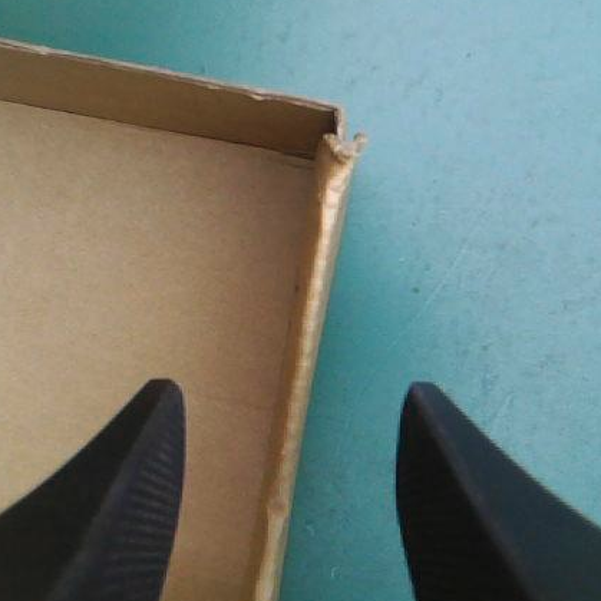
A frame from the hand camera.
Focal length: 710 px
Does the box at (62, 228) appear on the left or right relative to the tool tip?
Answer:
left
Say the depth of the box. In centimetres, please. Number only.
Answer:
26.2
